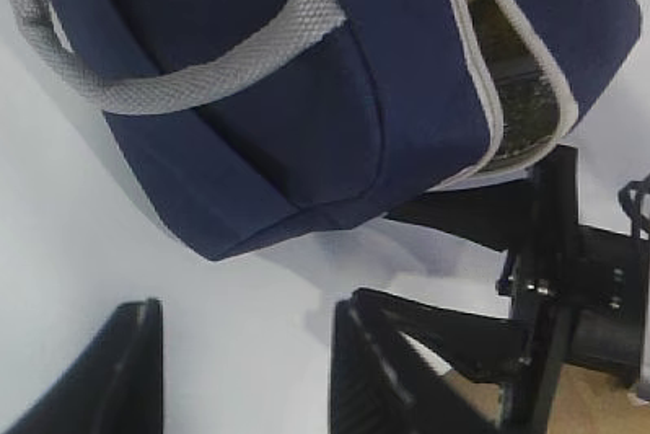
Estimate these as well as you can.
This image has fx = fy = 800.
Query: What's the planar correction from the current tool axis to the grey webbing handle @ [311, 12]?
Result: 0.02 m to the right, then 0.03 m up
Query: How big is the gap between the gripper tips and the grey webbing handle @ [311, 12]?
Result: about 0.13 m
